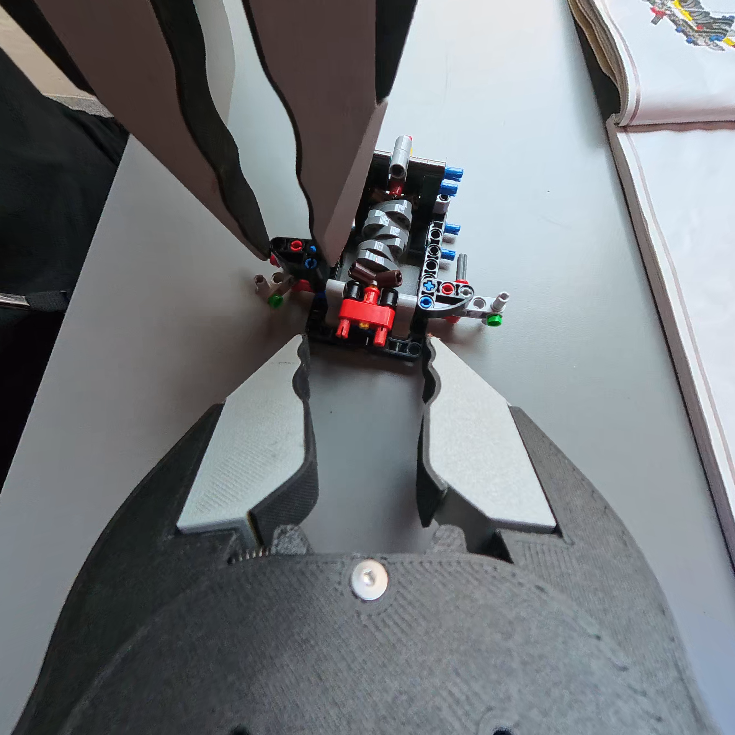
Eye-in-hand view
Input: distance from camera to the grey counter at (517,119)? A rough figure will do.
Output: 19 centimetres
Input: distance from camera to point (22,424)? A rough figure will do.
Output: 21 centimetres
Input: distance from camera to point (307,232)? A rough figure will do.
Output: 17 centimetres
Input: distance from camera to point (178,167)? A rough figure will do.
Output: 9 centimetres
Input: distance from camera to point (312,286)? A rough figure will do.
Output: 14 centimetres
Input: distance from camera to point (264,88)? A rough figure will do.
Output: 19 centimetres
